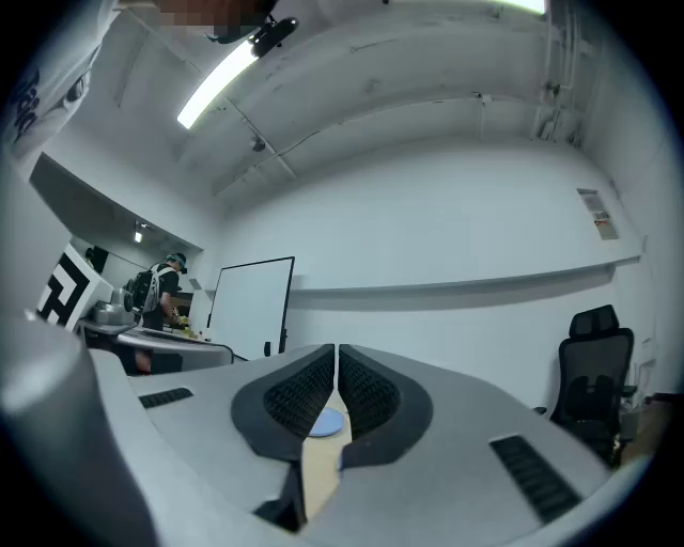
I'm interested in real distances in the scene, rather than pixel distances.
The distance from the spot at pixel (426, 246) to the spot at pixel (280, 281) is 1.13 m.
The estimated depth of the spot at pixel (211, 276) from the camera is 2.12 m.
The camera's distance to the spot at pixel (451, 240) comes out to 0.98 m.
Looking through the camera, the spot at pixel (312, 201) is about 1.68 m away.
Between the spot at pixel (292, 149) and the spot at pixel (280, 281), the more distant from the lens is the spot at pixel (292, 149).
